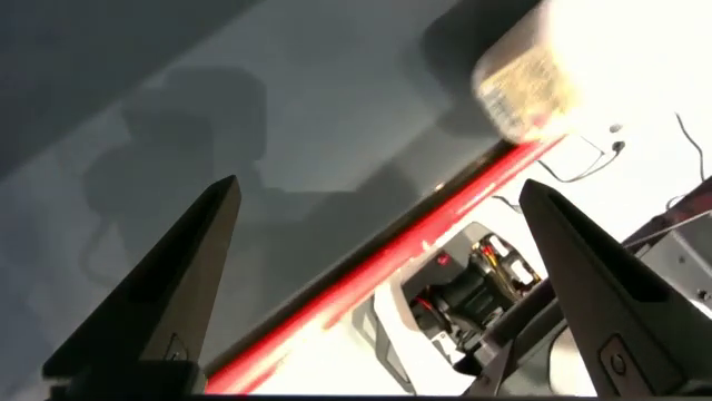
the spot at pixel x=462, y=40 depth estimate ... 205 millimeters
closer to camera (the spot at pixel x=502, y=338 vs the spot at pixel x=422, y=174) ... the spot at pixel x=422, y=174
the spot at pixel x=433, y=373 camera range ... 986 millimeters
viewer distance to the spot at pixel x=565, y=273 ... 102 millimeters
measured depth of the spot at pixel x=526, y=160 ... 215 millimeters
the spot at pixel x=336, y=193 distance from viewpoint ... 202 millimeters
